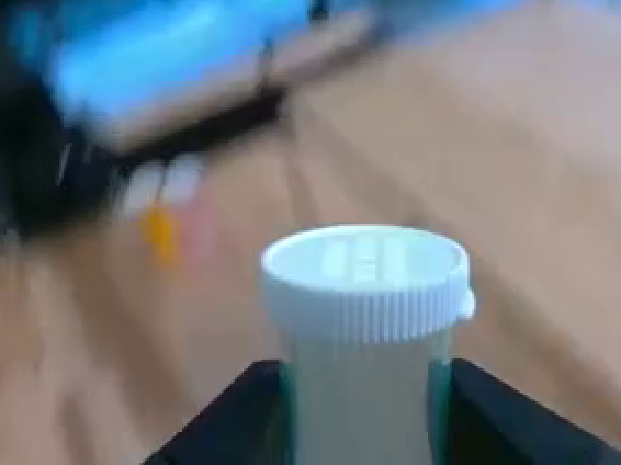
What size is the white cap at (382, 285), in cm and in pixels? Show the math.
Real span: about 2.7 cm
Edges: (264, 285), (468, 285)
Span in the image = 468 - 264 = 204 px
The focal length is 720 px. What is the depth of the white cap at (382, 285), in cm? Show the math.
Depth = focal length * real span / span in the image = 720 * 2.7 / 204 = 9.5 cm
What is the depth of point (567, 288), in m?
0.253
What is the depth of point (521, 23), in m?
0.417
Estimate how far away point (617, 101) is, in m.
0.331
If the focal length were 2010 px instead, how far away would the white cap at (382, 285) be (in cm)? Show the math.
Depth = focal length * real span / span in the image = 2010 * 2.7 / 204 = 26.6 cm
